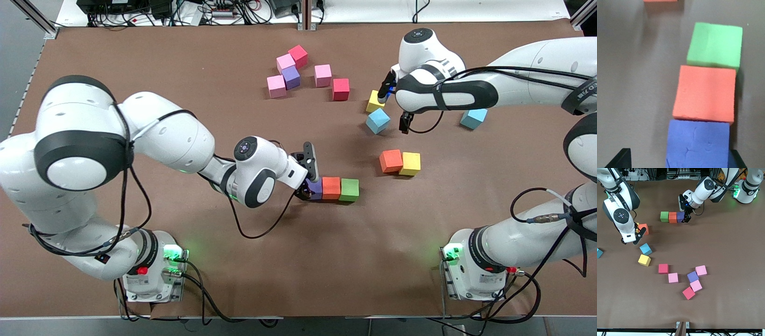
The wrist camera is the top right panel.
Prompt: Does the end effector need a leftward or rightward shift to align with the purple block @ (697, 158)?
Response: Right for the purple block @ (697, 158).

